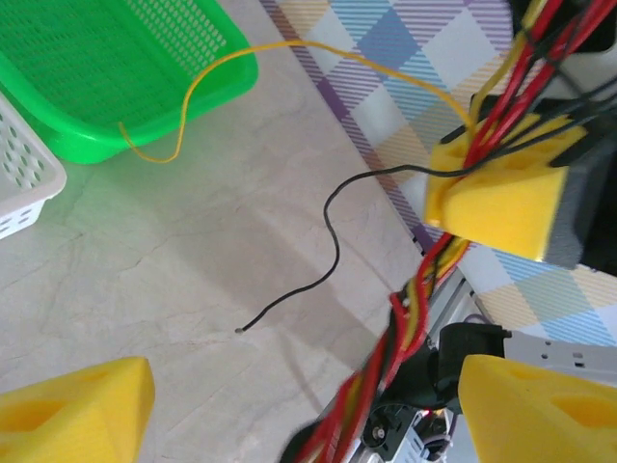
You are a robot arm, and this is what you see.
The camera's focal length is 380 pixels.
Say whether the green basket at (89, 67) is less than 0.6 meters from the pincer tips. Yes
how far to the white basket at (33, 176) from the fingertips 11.5 inches
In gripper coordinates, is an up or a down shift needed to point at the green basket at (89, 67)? Up
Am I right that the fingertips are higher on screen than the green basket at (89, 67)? No
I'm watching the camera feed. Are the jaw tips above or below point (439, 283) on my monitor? Below
